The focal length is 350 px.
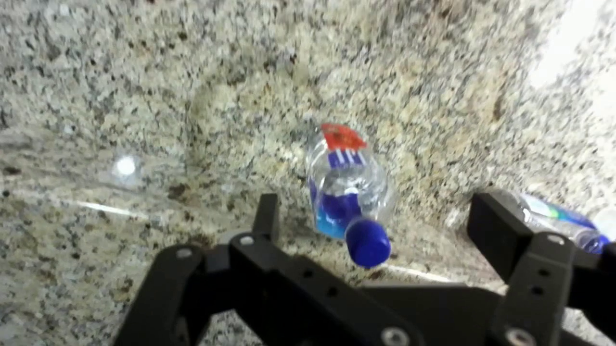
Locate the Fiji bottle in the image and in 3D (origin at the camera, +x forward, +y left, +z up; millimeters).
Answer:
[346,192], at (291, -30, -15)

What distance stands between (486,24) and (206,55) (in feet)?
0.92

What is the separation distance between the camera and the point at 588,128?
0.42 m

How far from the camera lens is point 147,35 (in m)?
0.33

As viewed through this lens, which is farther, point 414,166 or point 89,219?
point 414,166

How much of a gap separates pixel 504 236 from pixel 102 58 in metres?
0.37

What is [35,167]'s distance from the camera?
0.983 feet

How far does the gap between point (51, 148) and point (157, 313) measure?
1.107ft

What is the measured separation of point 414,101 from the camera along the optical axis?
38.8 cm

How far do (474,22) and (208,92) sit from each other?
0.28 m

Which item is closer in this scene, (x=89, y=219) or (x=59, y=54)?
(x=89, y=219)

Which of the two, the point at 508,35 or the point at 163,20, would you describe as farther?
the point at 508,35

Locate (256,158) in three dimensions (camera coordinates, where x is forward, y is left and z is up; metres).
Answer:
(0.404, 0.061, 0.018)

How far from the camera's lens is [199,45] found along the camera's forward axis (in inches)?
13.47

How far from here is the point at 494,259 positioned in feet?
0.46

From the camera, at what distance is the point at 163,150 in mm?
390

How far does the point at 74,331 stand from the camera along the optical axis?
347mm

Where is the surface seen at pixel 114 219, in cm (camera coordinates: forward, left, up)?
(29.2, 16.2, -3.8)
